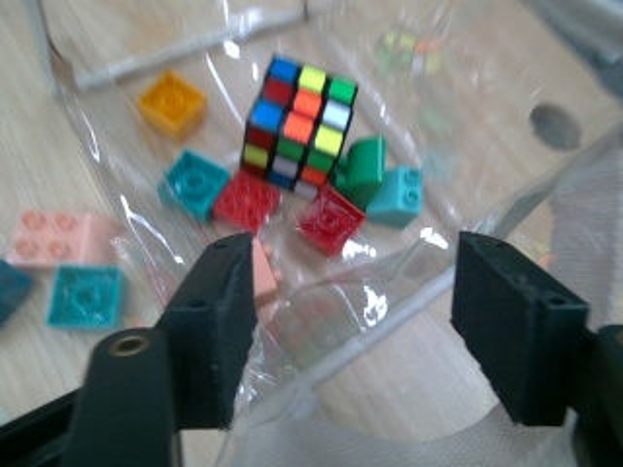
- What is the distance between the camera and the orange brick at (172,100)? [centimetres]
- I'd say 27 cm.
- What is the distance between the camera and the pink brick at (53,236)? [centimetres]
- I'd say 23 cm.
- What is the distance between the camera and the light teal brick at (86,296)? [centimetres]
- I'd say 22 cm.
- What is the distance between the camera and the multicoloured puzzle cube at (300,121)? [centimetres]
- I'd say 24 cm.
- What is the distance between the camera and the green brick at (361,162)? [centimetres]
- I'd say 26 cm.
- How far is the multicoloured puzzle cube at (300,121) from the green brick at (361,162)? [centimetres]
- About 4 cm apart.
